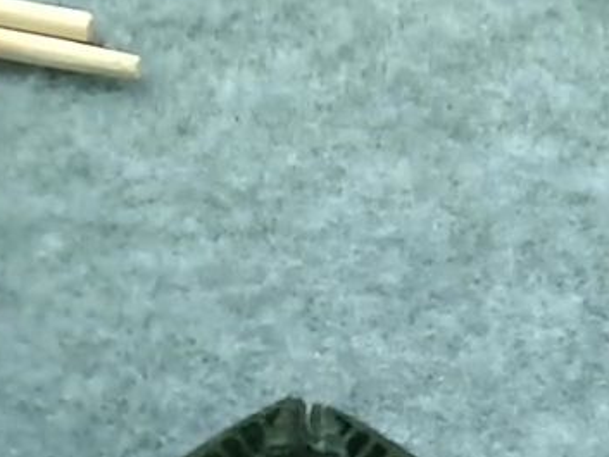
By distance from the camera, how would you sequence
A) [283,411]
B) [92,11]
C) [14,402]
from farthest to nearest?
[92,11] > [14,402] > [283,411]

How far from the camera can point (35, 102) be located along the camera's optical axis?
154 millimetres

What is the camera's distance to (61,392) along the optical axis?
0.140 meters

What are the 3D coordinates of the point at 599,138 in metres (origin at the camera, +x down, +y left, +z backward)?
(-0.018, -0.059, -0.153)

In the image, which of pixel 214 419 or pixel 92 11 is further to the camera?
pixel 92 11

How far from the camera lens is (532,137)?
15.3 cm

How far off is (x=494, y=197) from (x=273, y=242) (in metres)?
0.044

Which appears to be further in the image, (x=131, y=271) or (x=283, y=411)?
(x=131, y=271)

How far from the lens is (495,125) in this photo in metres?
0.153

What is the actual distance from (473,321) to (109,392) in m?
0.067

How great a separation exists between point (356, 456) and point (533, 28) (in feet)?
0.318

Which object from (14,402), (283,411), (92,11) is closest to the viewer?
(283,411)

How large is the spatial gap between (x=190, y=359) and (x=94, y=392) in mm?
18

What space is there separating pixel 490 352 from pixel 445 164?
37 mm

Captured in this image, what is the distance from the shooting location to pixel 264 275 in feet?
0.477

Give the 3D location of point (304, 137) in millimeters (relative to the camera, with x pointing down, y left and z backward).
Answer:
(-18, 0, -152)

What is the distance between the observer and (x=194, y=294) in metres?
0.144

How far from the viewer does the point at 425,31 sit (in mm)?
159

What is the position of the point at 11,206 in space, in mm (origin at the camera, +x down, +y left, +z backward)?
(-4, 54, -149)

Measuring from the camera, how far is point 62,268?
146mm

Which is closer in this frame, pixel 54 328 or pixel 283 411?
pixel 283 411

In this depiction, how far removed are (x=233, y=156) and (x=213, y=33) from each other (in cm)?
2.6

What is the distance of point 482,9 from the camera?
160 millimetres
